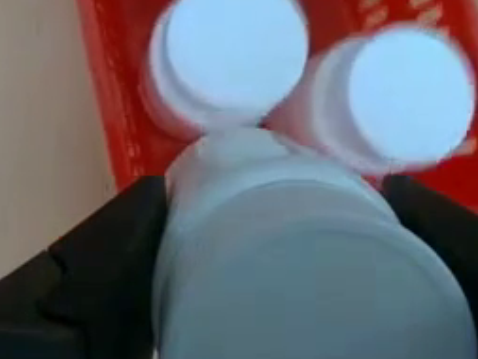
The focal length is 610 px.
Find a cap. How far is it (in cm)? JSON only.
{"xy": [235, 48], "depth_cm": 15.7}
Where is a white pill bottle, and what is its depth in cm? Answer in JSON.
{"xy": [314, 327], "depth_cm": 7.2}
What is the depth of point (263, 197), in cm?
8.0
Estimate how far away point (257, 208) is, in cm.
7.7
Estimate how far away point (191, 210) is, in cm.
8.5
